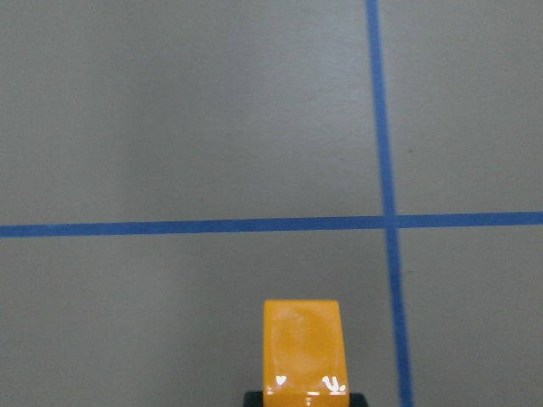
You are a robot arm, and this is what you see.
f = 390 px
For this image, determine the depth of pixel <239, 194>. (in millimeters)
It's roughly 312 millimetres from the lens.
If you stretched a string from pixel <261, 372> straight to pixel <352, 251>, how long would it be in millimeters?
Roughly 112 millimetres.
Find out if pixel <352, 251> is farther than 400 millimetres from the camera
No
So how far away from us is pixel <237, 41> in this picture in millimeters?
Maybe 337 millimetres.
